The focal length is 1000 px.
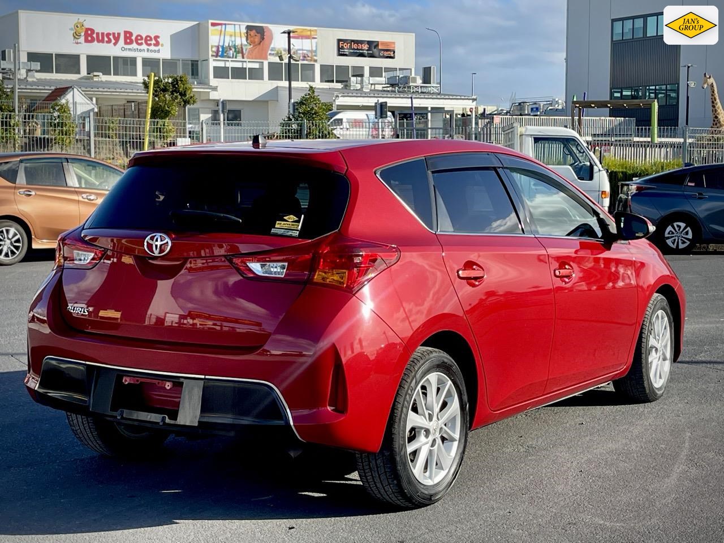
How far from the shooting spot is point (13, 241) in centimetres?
1455

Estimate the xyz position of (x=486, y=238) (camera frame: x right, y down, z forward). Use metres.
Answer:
(0.63, -0.17, 5.04)

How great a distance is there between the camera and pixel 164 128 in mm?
25609

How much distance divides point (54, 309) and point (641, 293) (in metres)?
3.57

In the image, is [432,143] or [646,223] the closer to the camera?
[432,143]

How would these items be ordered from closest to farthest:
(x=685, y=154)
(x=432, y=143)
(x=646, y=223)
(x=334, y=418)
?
1. (x=334, y=418)
2. (x=432, y=143)
3. (x=646, y=223)
4. (x=685, y=154)

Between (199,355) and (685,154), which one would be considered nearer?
(199,355)

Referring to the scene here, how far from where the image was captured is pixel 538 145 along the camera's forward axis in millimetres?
18781

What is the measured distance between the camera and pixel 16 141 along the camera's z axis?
953 inches

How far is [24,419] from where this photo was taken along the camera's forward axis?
6035 mm

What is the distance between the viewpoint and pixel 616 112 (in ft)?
238

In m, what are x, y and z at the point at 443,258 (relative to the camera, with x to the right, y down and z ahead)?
(0.38, -0.06, 4.63)

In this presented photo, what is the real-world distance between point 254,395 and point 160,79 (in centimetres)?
5605

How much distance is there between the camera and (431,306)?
14.6ft

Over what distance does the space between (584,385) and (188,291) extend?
2.69 m

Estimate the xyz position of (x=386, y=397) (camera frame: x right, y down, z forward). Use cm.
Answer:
(10, 53, 423)

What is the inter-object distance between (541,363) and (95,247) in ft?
7.83

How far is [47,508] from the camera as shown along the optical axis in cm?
452

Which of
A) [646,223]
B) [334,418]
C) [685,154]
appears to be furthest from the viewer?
[685,154]

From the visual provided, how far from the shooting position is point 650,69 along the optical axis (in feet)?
227

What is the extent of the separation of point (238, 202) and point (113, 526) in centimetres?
150

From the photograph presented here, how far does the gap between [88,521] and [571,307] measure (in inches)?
109

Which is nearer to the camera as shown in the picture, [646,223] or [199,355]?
[199,355]
